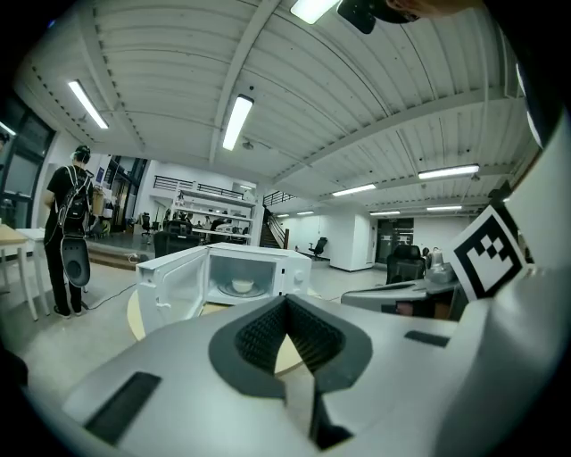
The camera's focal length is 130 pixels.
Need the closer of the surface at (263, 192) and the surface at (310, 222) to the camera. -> the surface at (263, 192)
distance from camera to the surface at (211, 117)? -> The camera is 5.7 feet from the surface at (211, 117).
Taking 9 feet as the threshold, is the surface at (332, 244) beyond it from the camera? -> yes
